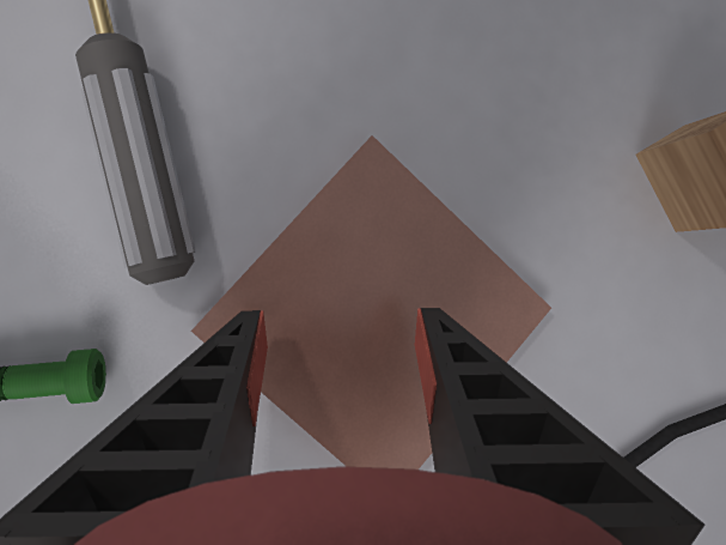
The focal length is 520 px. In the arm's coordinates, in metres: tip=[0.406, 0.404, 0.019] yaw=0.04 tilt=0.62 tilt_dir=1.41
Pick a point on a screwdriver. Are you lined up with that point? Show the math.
Screwdriver: pixel (133, 149)
Where the gripper would land if lowered straight down: (334, 322)
Gap right in the picture ≈ -0.046 m
Gap up in the picture ≈ 0.042 m
Picture right, in the arm's axes = (cos(yaw), sin(yaw)) = (cos(0.04), sin(0.04)) = (0.999, 0.040)
Picture up, in the arm's axes = (-sin(yaw), cos(yaw)) = (-0.040, 0.999)
Move = gap right · picture right + gap up · picture up = -0.046 · (0.999, 0.040) + 0.042 · (-0.040, 0.999) = (-0.048, 0.040) m
Target = tip + move = (0.406, 0.404) + (-0.048, 0.040) = (0.358, 0.444) m
Length of the move = √((-0.048)² + 0.040²) = 0.062 m
Lined up (within 0.02 m)? 0.062 ≥ 0.02, so no
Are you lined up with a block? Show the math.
Block: pixel (690, 174)
Where the gripper would land if lowered straight down: (334, 322)
Gap right in the picture ≈ 0.095 m
Gap up in the picture ≈ 0.038 m
Picture right, in the arm's axes = (cos(yaw), sin(yaw)) = (cos(0.04), sin(0.04)) = (0.999, 0.040)
Picture up, in the arm's axes = (-sin(yaw), cos(yaw)) = (-0.040, 0.999)
Move = gap right · picture right + gap up · picture up = 0.095 · (0.999, 0.040) + 0.038 · (-0.040, 0.999) = (0.093, 0.042) m
Target = tip + move = (0.406, 0.404) + (0.093, 0.042) = (0.499, 0.446) m
Length of the move = √(0.093² + 0.042²) = 0.102 m
Lined up (within 0.02 m)? 0.102 ≥ 0.02, so no
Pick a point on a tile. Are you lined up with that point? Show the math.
Tile: pixel (366, 307)
Where the gripper would land if lowered straight down: (334, 322)
Gap right in the picture ≈ 0.009 m
Gap up in the picture ≈ 0.004 m
Picture right, in the arm's axes = (cos(yaw), sin(yaw)) = (cos(0.04), sin(0.04)) = (0.999, 0.040)
Picture up, in the arm's axes = (-sin(yaw), cos(yaw)) = (-0.040, 0.999)
Move = gap right · picture right + gap up · picture up = 0.009 · (0.999, 0.040) + 0.004 · (-0.040, 0.999) = (0.009, 0.004) m
Target = tip + move = (0.406, 0.404) + (0.009, 0.004) = (0.415, 0.408) m
Length of the move = √(0.009² + 0.004²) = 0.010 m
Lined up (within 0.02 m)? 0.010 < 0.02, so yes
